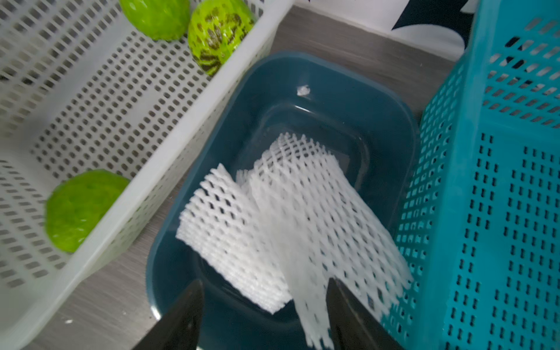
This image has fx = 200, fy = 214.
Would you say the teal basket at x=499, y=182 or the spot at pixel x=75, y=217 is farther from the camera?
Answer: The teal basket at x=499, y=182.
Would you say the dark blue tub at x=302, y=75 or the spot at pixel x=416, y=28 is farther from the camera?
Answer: The spot at pixel x=416, y=28.
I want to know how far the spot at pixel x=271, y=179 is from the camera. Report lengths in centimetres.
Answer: Around 15.7 cm.
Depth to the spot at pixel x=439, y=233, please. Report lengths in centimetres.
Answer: Around 10.7 cm.
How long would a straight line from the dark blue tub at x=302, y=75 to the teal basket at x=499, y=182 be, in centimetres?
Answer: Around 23.4 cm.
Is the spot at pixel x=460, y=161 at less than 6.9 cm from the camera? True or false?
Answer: False.
